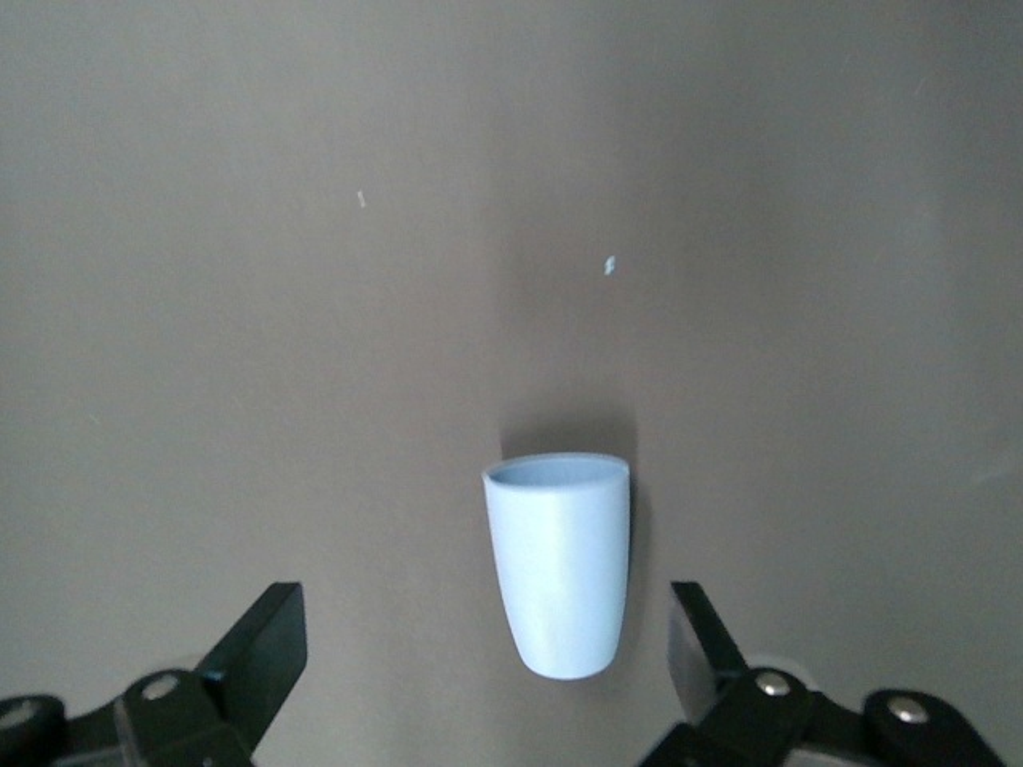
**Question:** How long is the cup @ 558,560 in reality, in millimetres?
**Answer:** about 124 mm

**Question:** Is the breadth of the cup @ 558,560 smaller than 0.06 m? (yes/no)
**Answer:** no

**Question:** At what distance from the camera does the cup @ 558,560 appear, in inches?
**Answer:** about 12.4 in

